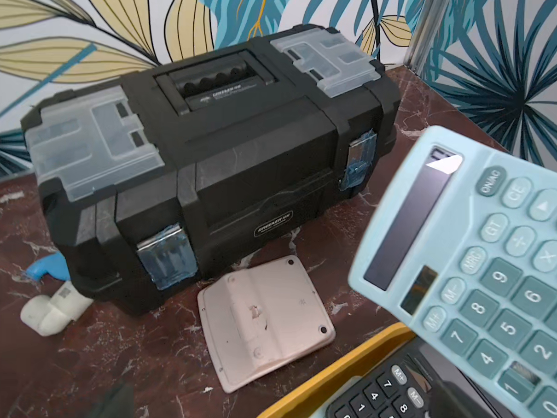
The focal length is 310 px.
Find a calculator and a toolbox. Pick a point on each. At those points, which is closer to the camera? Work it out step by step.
Calculator: pixel (479, 258), depth ~ 18.6 cm
Toolbox: pixel (187, 158), depth ~ 28.5 cm
Compare the depths: 18.6 < 28.5
Closer: calculator
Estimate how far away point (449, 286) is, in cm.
19.6
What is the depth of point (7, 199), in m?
0.469
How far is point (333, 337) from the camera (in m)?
0.374
